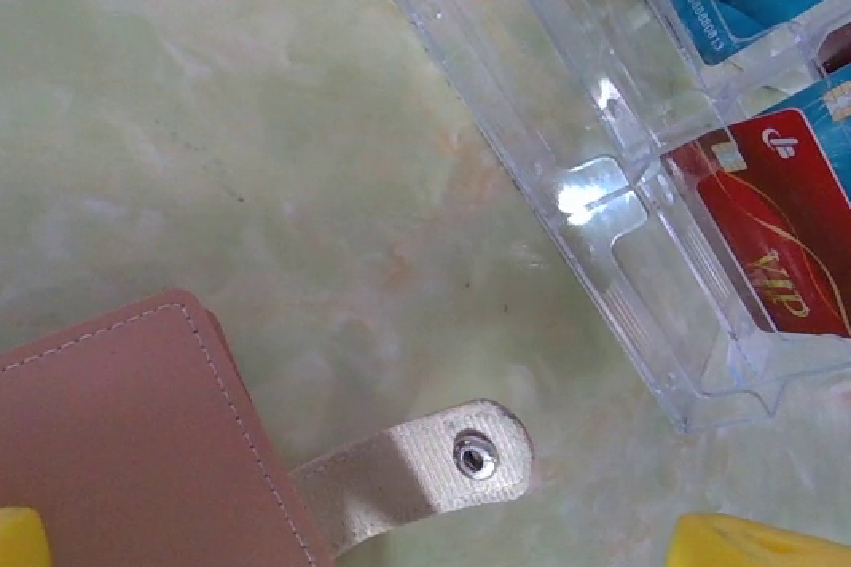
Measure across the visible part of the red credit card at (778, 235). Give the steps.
True size ≈ 4.0 cm
Edge pixels: (736, 258), (846, 200)
Apparent size = √((846 − 736)² + (258 − 200)²) = 124 px
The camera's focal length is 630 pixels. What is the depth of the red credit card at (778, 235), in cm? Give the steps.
Distance = focal length × true size ÷ apparent size = 630 × 4.0 ÷ 124 = 20.3 cm
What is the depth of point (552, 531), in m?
0.184
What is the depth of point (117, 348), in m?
0.110
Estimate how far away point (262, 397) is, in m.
0.139
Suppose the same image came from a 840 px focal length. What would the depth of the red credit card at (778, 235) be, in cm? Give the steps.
Distance = focal length × true size ÷ apparent size = 840 × 4.0 ÷ 124 = 27.1 cm
